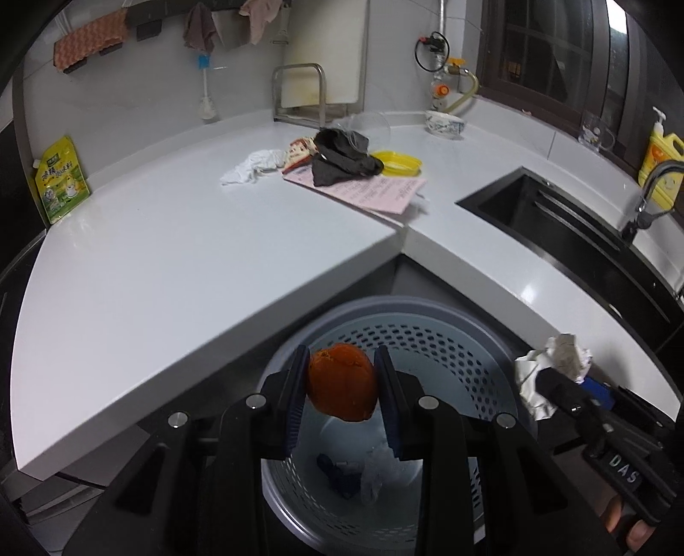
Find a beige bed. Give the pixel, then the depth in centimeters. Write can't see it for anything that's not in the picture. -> can't see it
From the viewpoint of this shot, is the white counter @ (171,264) under 10 centimeters away? Answer yes or no. Write can't see it for anything that's not in the picture. -> no
Distance to the surface at (389,119) exceeds distance to the surface at (466,357) by how much in centimeters? -> 30 centimeters
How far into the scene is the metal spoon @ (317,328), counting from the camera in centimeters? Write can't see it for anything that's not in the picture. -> can't see it
Estimate the distance that separates the surface at (278,391) and the surface at (243,292). Answer in centimeters. -> 12 centimeters
Where in the image do you see the grey perforated waste bin, and how far from the camera (in centimeters)? Write can't see it for anything that's not in the picture. -> (449,337), 28 centimeters
